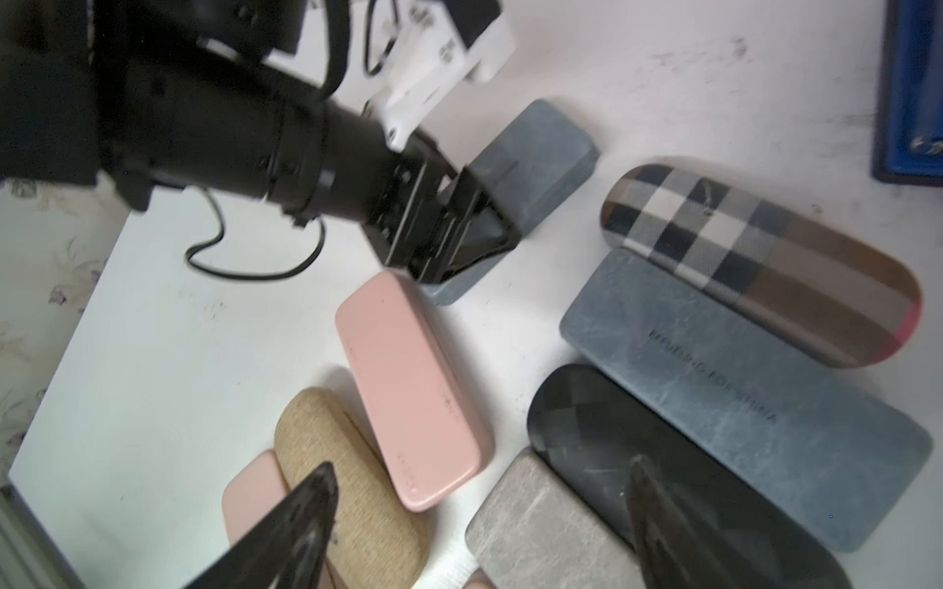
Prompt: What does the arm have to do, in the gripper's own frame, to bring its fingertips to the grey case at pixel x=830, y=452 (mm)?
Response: 167 mm right, 44 mm down, 46 mm forward

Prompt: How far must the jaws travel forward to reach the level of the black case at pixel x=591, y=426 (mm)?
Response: ~74 mm

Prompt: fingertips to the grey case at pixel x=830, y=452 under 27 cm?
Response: Yes

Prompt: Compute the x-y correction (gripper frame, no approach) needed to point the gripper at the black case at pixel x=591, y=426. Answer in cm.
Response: 6.7 cm right, 5.9 cm down

